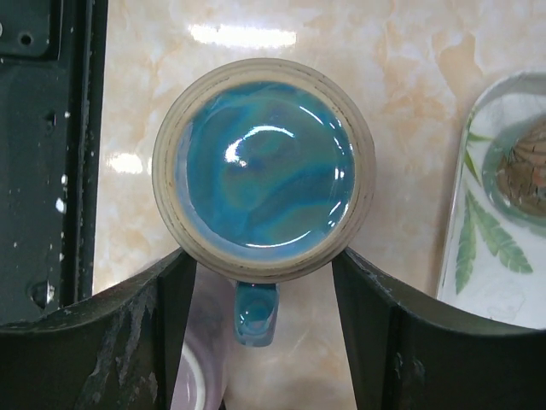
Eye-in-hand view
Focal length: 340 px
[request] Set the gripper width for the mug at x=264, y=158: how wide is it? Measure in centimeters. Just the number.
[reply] 8
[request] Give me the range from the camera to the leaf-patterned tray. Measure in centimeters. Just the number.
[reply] 23
